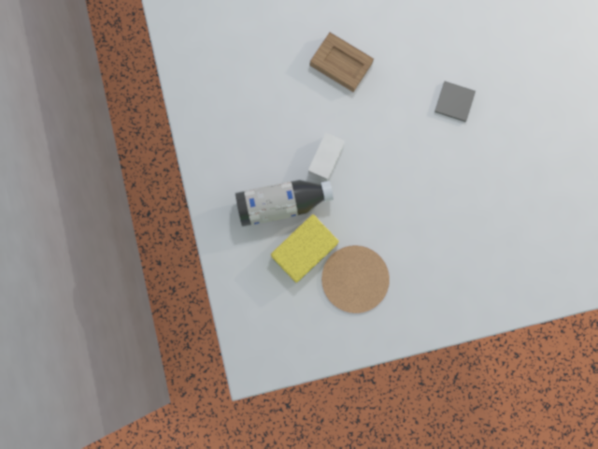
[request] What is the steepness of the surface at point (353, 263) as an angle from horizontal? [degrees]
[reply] 0
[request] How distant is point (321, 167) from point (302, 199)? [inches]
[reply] 2.7
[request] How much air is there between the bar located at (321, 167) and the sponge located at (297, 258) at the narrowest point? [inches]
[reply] 2.4
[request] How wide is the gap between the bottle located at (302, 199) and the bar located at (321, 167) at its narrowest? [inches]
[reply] 0.2
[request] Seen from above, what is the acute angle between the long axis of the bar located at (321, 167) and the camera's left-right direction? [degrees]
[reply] 66
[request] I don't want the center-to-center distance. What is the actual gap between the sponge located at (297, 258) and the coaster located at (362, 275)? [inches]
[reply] 0.2
